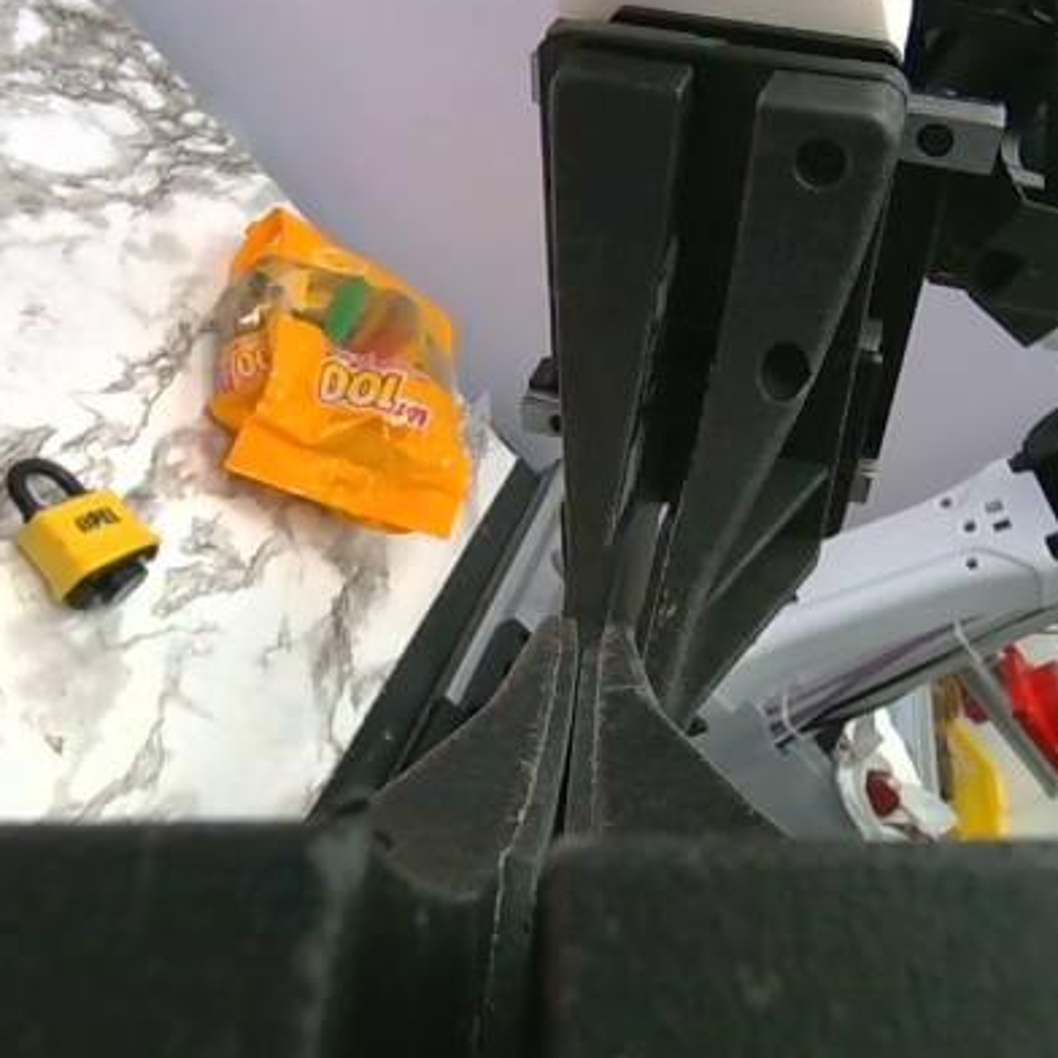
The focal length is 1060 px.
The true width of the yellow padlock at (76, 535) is two inches.
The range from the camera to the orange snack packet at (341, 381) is twenty-three inches.
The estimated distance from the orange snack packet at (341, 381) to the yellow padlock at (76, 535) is seven inches.
